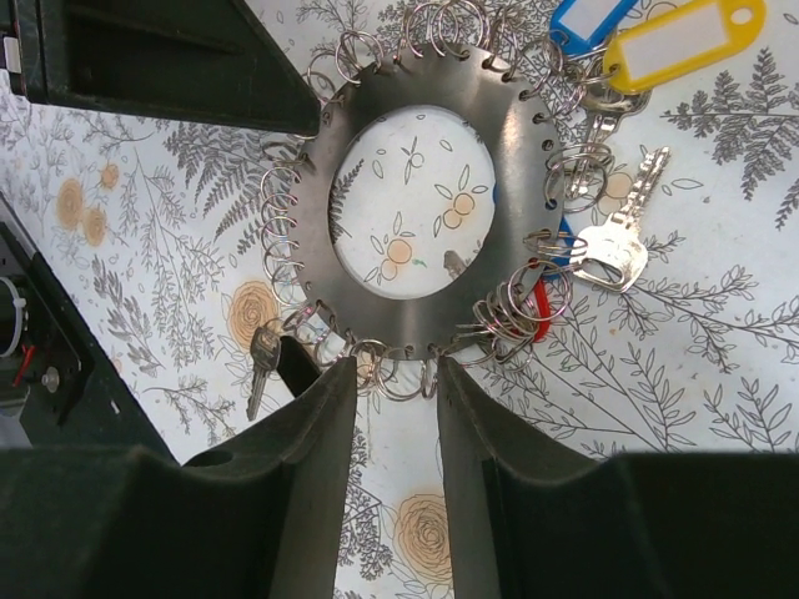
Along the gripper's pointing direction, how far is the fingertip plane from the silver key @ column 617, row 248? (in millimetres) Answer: 47 millimetres
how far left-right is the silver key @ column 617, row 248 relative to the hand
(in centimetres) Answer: right: 7.9 centimetres
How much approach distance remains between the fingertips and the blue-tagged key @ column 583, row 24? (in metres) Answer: 0.117 metres
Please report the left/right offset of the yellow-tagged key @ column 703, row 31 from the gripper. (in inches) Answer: right: 4.1 inches
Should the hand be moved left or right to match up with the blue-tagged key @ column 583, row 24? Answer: right
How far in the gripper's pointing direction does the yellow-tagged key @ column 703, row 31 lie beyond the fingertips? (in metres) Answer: 0.095 metres
